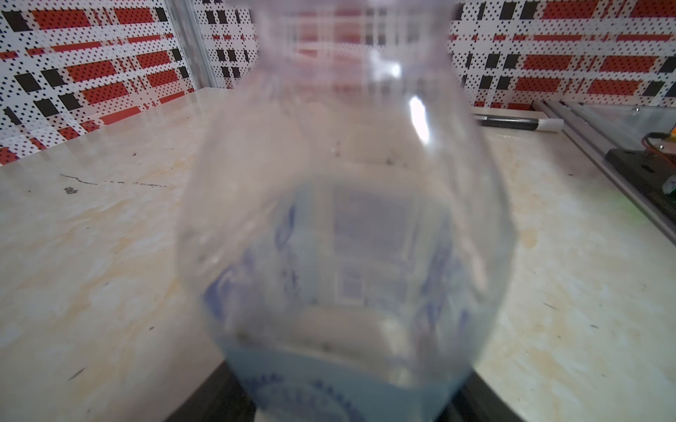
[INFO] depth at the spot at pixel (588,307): 14.5 centimeters
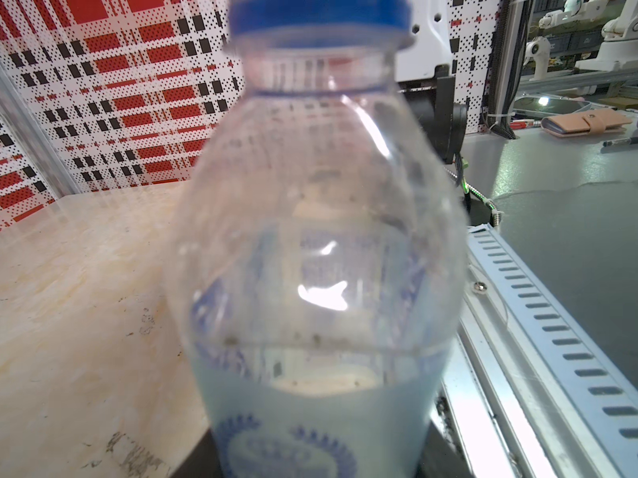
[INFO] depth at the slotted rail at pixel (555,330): 19.6 centimeters
